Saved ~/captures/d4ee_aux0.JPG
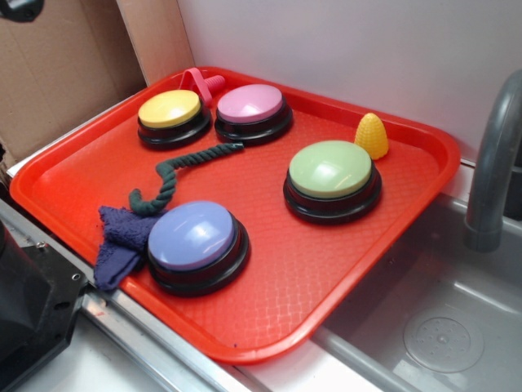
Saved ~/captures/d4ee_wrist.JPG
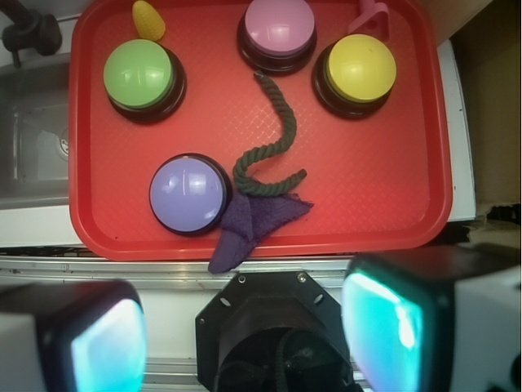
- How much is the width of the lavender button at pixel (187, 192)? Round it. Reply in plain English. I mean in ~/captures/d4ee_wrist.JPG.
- Maybe 8 cm.
